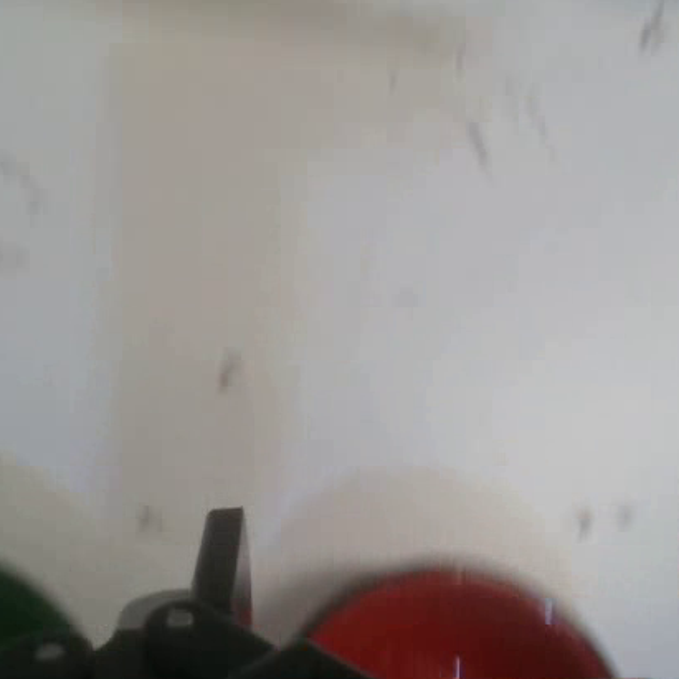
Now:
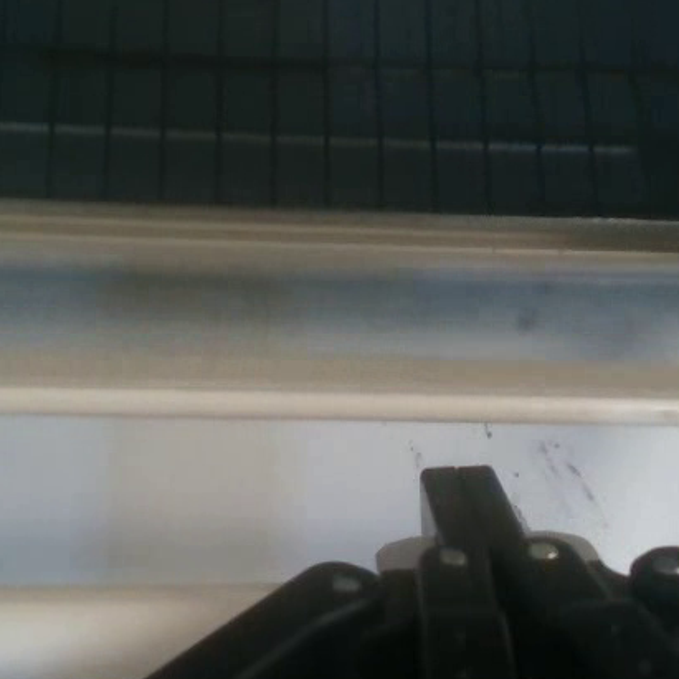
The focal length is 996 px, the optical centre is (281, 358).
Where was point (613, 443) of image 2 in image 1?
[572, 80]
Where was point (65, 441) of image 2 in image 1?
[75, 23]
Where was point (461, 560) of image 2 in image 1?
on the gripper
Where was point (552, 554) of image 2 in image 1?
on the gripper
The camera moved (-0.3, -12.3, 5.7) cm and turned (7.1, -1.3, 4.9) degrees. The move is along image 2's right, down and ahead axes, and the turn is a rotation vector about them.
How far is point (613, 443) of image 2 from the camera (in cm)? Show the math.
Same point in image 1: (572, 80)
Lens distortion: small
Without the rotation = (572, 80) rotated by (-7.1, 1.3, -4.9) degrees = (569, 184)
Parallax in y = 184 - 443 = -259 px
Pixels from centre = 184 - 358 = -174 px
Depth = (focal length · move down - pixels from centre · move ahead) / parallax = (996 · (-12.3) - (-174) · 5.7) / (-259) = (-12250.8 - (-991.8)) / (-259) = -11259 / (-259) = 43.5 cm
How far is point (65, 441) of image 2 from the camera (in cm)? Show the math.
Same point in image 1: (75, 23)
Lens distortion: small
Without the rotation = (75, 23) rotated by (-7.1, 1.3, -4.9) degrees = (83, 174)
Parallax in y = 174 - 441 = -267 px
Pixels from centre = 174 - 358 = -184 px
Depth = (focal length · move down - pixels from centre · move ahead) / parallax = (996 · (-12.3) - (-184) · 5.7) / (-267) = (-12250.8 - (-1048.8)) / (-267) = -11202 / (-267) = 42.0 cm
